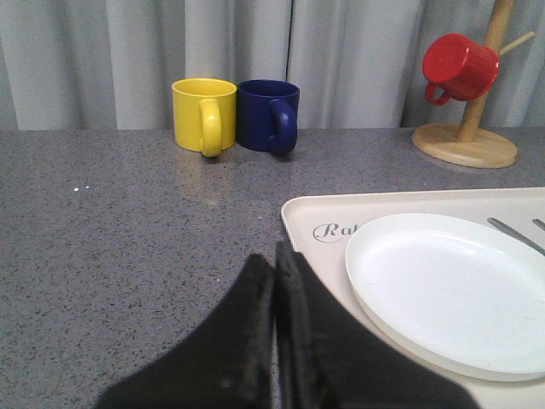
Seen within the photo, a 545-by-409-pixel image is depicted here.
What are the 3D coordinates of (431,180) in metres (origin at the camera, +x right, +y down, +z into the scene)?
(0.203, -0.007, 0.539)

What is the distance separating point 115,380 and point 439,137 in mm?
556

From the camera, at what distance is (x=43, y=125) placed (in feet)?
2.034

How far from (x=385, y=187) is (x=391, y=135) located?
18.5cm

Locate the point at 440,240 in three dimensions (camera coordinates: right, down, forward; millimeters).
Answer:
(164, 54, 412)

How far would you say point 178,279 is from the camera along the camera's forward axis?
0.350m

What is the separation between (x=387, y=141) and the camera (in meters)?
0.652

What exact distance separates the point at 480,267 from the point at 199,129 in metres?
0.368

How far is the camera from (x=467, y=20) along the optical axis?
2.140ft

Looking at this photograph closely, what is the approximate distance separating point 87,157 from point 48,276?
239 mm

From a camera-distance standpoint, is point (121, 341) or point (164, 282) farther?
point (164, 282)

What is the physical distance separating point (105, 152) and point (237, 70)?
23.5cm

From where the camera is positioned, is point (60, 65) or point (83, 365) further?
point (60, 65)

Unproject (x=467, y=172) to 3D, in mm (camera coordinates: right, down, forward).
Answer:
(262, -17, 565)

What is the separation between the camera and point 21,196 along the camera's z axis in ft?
1.490

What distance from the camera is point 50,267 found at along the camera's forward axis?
1.169 feet

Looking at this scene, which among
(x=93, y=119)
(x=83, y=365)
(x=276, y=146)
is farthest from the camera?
(x=93, y=119)

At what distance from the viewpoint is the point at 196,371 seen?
2.46 inches

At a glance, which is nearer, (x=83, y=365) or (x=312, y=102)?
(x=83, y=365)

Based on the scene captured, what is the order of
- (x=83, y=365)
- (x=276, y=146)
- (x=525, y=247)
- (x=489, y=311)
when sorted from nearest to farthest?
(x=83, y=365), (x=489, y=311), (x=525, y=247), (x=276, y=146)

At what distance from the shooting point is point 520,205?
49.0cm

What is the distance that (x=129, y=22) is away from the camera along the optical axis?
0.568 metres

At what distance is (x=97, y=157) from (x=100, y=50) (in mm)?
167
